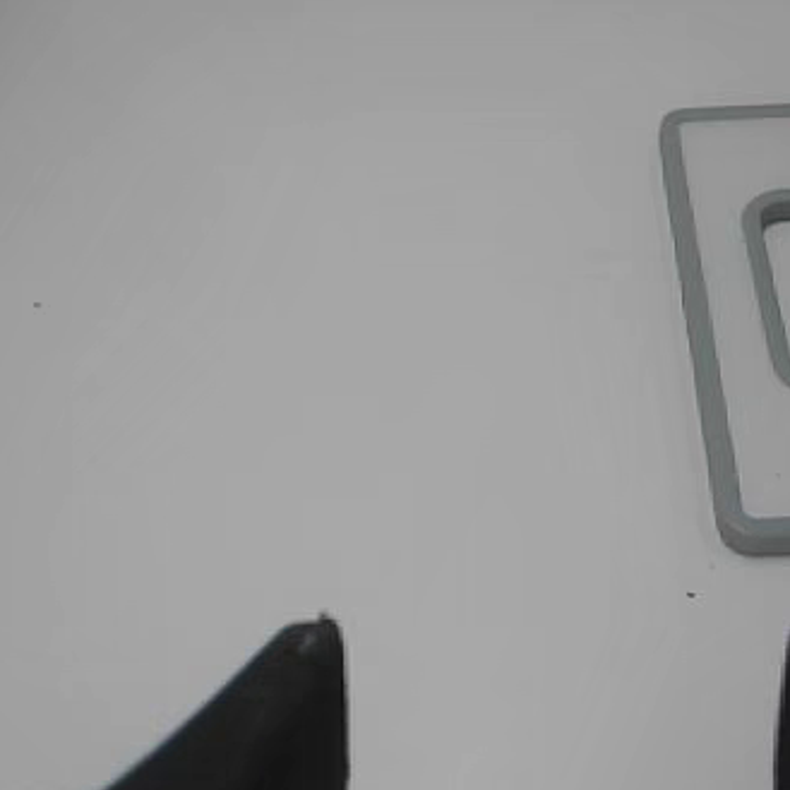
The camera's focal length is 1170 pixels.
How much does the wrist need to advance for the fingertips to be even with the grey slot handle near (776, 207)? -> 384 mm.
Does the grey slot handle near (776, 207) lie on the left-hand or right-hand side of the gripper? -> Right.
